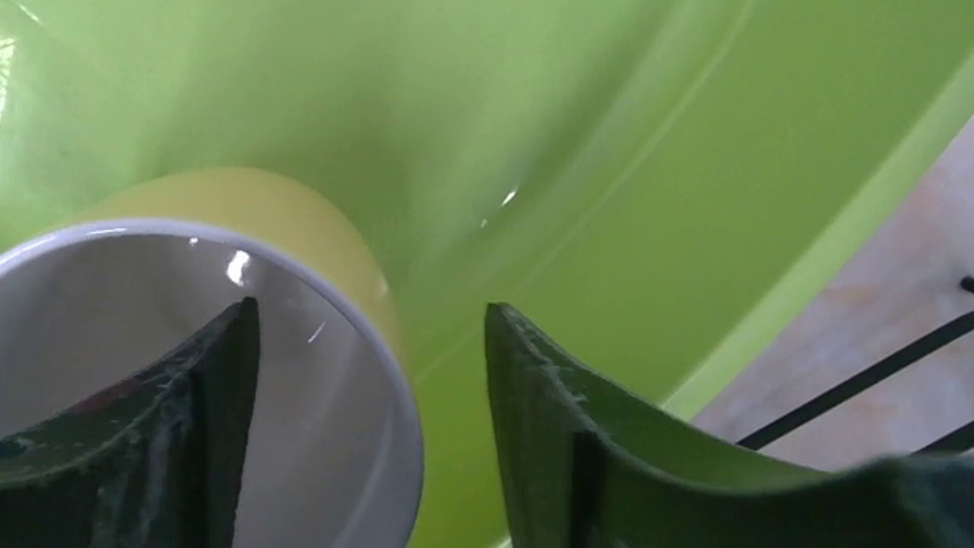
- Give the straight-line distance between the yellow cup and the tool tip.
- The gap is 6.7 cm.
